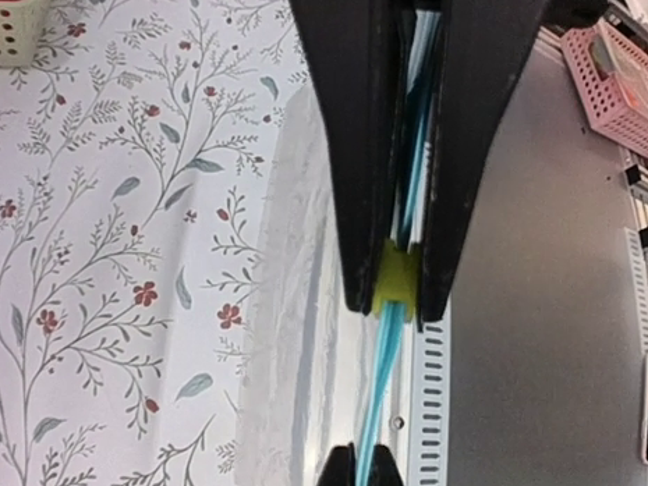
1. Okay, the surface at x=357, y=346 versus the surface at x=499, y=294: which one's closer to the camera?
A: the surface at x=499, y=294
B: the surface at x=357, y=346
B: the surface at x=357, y=346
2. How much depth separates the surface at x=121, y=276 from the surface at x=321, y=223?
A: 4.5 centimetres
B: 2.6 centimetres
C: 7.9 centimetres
C: 7.9 centimetres
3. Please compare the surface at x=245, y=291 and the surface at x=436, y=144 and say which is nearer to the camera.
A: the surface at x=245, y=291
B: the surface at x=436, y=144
B: the surface at x=436, y=144
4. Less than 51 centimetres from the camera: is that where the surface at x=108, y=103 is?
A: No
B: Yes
B: Yes
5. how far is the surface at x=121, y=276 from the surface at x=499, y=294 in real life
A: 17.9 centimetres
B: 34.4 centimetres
B: 34.4 centimetres
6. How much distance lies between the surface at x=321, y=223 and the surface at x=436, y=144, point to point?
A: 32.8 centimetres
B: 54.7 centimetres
A: 32.8 centimetres
